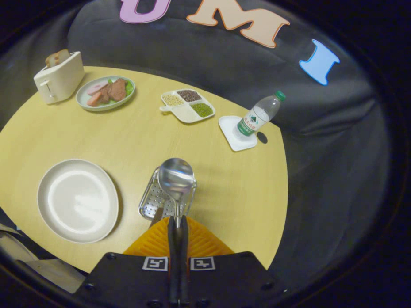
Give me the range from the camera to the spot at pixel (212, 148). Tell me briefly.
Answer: 15.9in or so.
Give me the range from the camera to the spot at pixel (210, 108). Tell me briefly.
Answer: 18.8in or so.
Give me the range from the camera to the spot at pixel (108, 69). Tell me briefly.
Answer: 17.8in or so.
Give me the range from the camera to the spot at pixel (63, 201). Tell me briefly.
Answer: 7.2in or so.
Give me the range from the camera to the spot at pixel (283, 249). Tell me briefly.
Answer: 14.3in or so.
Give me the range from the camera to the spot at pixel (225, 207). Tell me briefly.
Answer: 13.1in or so.
